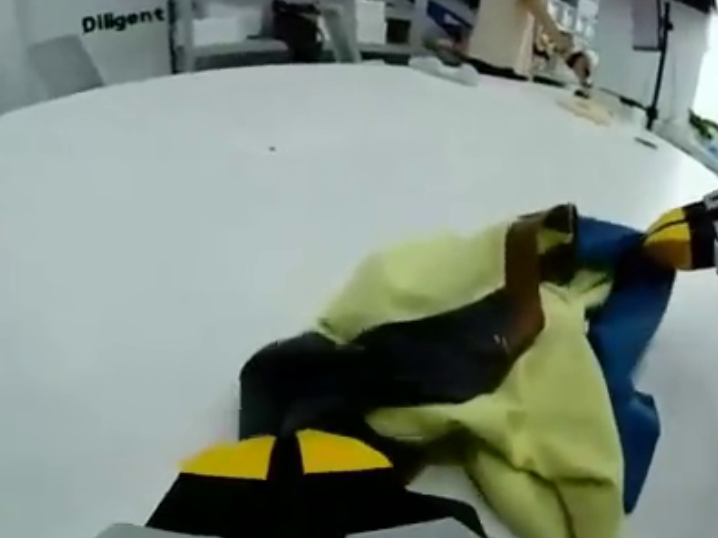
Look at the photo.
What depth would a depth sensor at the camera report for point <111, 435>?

14 cm, roughly.

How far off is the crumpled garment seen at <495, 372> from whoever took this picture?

Close to 16 cm.

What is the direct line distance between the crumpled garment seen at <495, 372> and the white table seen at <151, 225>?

About 26 cm.

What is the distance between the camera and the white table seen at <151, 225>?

It's about 27 cm away.

